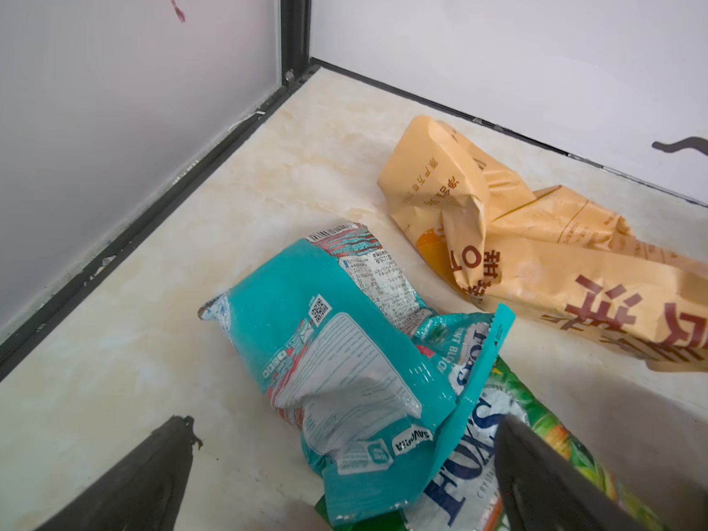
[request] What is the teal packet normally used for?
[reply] It is normally used to hold and protect a packaged product.
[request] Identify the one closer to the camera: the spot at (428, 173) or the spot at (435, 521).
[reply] The spot at (435, 521).
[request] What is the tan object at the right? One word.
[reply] Packet
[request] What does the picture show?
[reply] Three crumpled packets, one teal, one tan-orange and one green, lie on a pale marbled surface beside white panels, with dark gripper fingers at the bottom.
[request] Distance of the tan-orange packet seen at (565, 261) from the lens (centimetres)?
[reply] 17.1cm.
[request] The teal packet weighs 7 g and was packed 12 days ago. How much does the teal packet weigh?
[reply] 7 g
